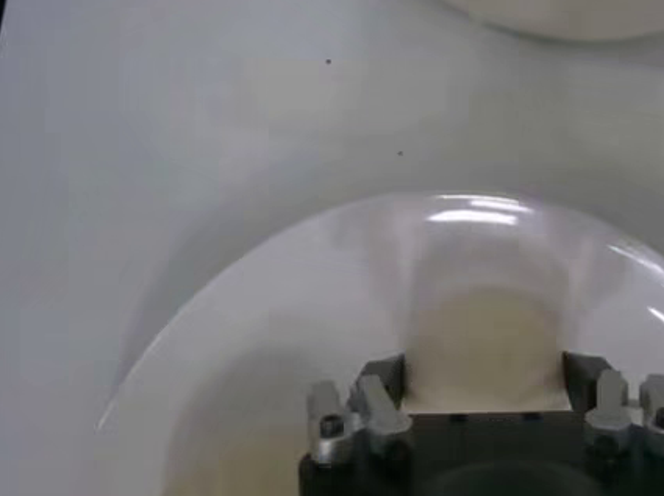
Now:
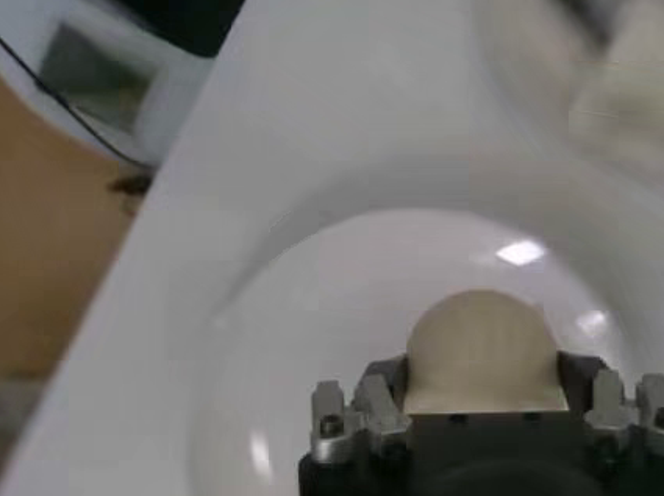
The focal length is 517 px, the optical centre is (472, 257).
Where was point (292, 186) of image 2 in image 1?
[155, 237]
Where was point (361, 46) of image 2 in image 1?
[192, 9]
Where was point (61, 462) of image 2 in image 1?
out of view
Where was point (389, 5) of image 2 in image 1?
out of view
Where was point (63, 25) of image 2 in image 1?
out of view
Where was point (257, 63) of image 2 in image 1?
[48, 81]
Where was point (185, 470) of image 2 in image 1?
out of view
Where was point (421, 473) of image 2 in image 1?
on the gripper
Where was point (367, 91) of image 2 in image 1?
[221, 67]
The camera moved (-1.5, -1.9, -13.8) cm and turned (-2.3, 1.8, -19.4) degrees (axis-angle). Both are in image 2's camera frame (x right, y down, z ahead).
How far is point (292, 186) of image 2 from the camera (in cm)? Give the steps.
Match in image 1: (155, 237)
Lens distortion: small
With the camera's turn undone = (155, 237) rotated by (2.3, -1.8, 19.4) degrees = (159, 106)
Parallax in x = 159 - 292 = -133 px
Pixels from centre = 159 - 472 = -313 px
Depth = (focal length × move right - pixels from centre × move ahead) / parallax = (517 × (-1.5) - (-313) × (-13.8)) / (-133) = (-775.5 - 4319.4) / (-133) = -5094.9 / (-133) = 38.3 cm
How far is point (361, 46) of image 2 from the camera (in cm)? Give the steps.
Match in image 1: (192, 9)
Lens distortion: small
With the camera's turn undone = (192, 9) rotated by (2.3, -1.8, 19.4) degrees = (270, -106)
Parallax in y = -106 - 46 = -152 px
Pixels from centre = -106 - 257 = -363 px
Depth = (focal length × move down - pixels from centre × move ahead) / parallax = (517 × (-1.9) - (-363) × (-13.8)) / (-152) = (-982.3 - 5009.4) / (-152) = -5991.7 / (-152) = 39.4 cm
